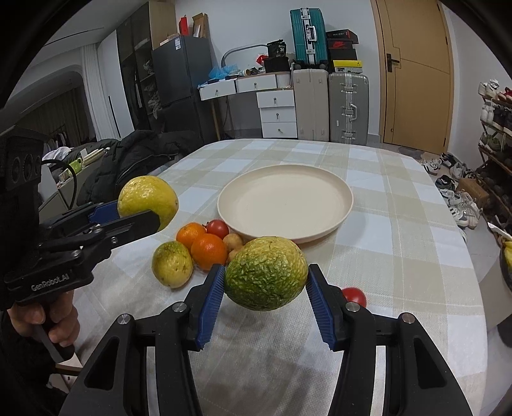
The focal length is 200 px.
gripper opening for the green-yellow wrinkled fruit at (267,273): 0.041 metres
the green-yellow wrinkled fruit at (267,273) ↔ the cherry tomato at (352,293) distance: 0.093 metres
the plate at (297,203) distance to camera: 0.293 metres
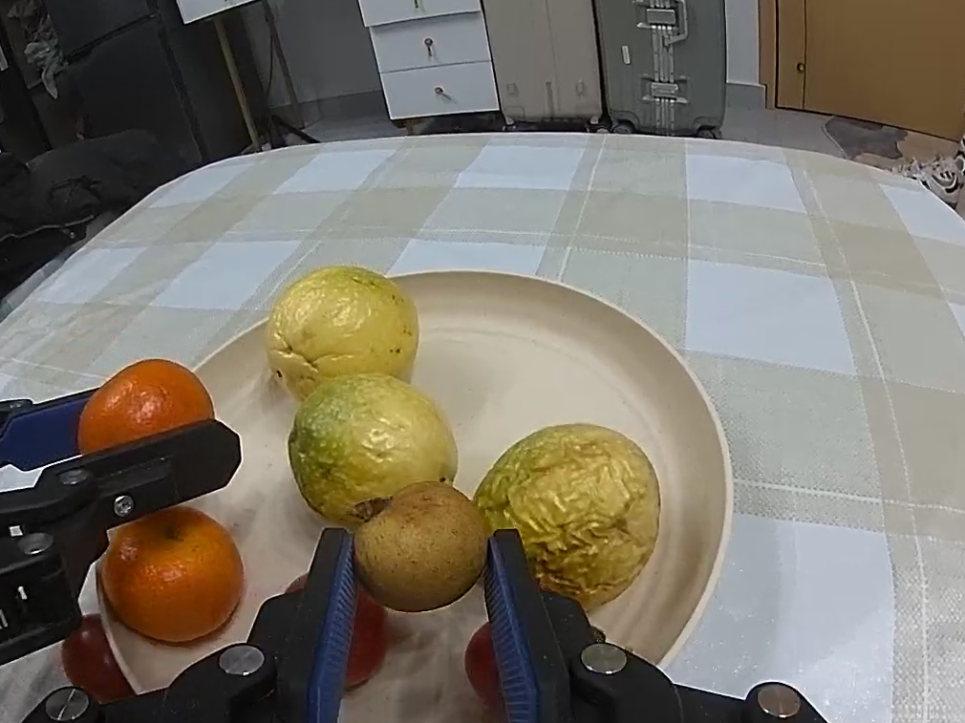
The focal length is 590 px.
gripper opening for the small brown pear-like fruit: 0.026 metres
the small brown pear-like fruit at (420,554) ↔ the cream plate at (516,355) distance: 0.126 metres
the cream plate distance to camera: 0.220 metres
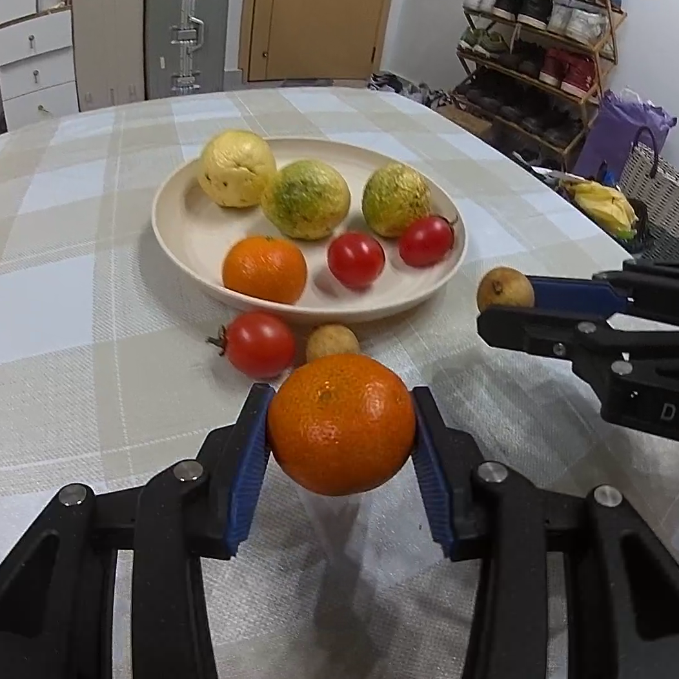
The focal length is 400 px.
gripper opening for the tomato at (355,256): 0.029 metres
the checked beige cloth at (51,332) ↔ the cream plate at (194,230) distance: 0.110 metres
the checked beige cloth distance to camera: 0.168 metres
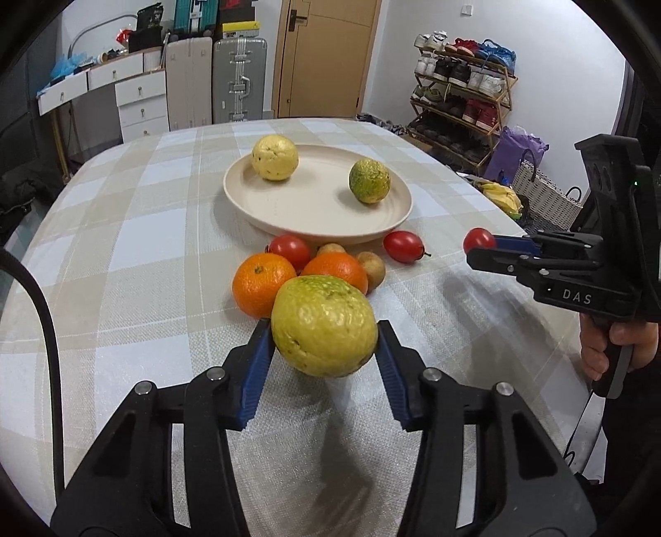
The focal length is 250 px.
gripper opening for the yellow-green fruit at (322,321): 0.045 metres
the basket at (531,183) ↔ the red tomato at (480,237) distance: 0.918 metres
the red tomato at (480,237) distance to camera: 0.177 metres
